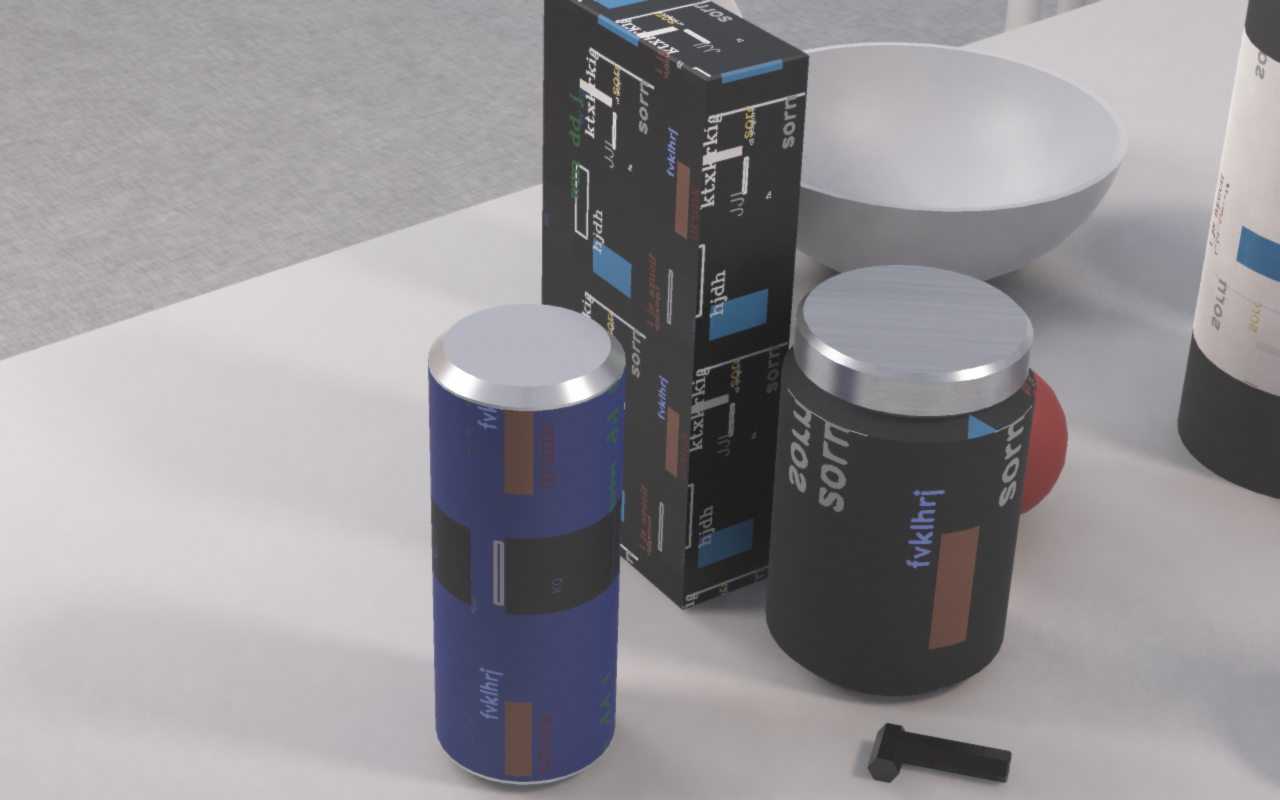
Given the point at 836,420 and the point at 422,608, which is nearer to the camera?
the point at 836,420

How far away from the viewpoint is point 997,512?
692 mm

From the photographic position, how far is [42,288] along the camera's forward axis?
2308 millimetres

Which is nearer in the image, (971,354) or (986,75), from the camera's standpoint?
(971,354)

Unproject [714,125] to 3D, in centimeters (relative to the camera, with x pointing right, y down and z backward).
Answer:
(2.1, -7.8, -67.0)

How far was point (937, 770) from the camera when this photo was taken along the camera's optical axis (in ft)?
2.268

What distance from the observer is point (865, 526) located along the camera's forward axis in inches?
26.96

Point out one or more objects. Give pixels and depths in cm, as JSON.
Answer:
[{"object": "can", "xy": [526, 540], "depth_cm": 63.1}, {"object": "jar", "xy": [899, 478], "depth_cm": 67.4}]

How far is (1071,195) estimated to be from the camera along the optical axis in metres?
0.898

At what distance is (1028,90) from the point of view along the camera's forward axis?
39.64 inches

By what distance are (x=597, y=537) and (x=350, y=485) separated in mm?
194

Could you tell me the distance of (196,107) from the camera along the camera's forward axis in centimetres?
268.9

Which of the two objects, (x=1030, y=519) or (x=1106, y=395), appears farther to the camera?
(x=1106, y=395)

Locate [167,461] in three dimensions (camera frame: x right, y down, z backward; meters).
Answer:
(-0.165, 0.022, -0.824)

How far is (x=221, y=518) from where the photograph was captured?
794 mm

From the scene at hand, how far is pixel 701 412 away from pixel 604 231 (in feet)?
0.212

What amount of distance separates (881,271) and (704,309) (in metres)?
0.057

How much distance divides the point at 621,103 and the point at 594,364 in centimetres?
11.3
